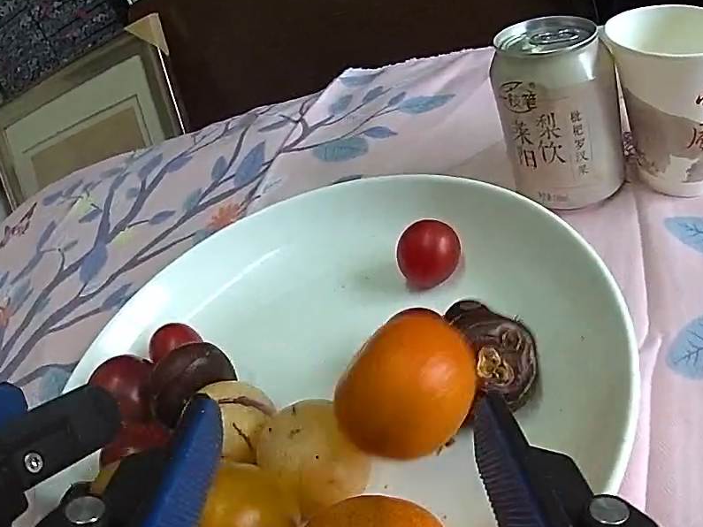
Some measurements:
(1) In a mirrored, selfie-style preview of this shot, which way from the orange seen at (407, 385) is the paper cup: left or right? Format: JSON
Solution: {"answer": "left"}
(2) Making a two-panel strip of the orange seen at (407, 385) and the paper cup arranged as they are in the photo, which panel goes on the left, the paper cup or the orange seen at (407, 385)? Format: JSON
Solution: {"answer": "the orange"}
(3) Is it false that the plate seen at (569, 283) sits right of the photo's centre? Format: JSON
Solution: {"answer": "no"}
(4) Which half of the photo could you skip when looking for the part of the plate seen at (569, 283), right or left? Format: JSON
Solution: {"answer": "left"}
